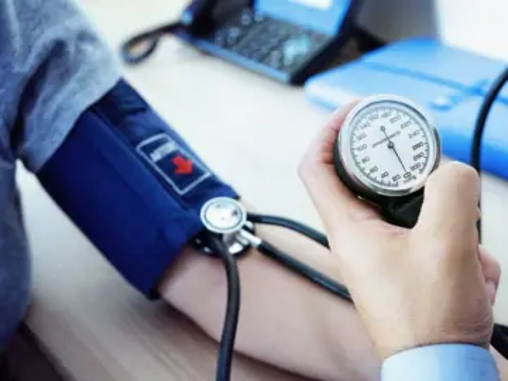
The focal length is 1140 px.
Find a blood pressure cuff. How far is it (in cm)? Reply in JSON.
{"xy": [131, 185], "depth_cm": 84.8}
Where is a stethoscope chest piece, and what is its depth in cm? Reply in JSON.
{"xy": [226, 225], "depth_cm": 84.0}
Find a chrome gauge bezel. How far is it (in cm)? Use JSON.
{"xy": [352, 161], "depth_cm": 70.7}
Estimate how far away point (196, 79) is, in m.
1.18
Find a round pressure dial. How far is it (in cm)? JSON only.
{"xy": [387, 147], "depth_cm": 71.2}
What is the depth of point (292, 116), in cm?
110.2
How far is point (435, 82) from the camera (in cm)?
106.4
